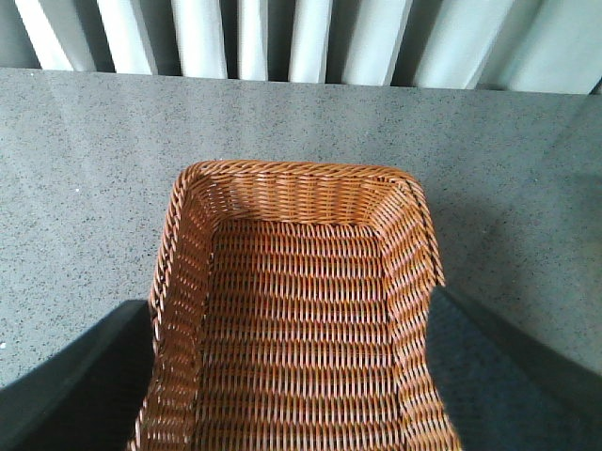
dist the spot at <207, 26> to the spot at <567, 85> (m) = 0.51
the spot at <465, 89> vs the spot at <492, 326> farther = spot at <465, 89>
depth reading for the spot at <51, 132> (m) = 0.55
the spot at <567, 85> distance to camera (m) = 0.66
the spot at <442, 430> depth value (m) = 0.34
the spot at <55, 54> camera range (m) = 0.60
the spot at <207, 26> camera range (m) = 0.58
